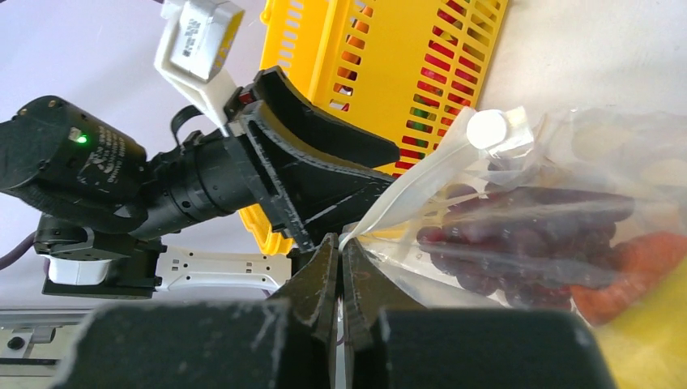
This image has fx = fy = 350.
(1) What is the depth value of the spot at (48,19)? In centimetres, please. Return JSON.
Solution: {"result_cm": 64.6}
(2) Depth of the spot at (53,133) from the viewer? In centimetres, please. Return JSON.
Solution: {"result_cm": 19.5}
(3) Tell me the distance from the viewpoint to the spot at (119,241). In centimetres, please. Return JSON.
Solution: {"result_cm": 27.1}
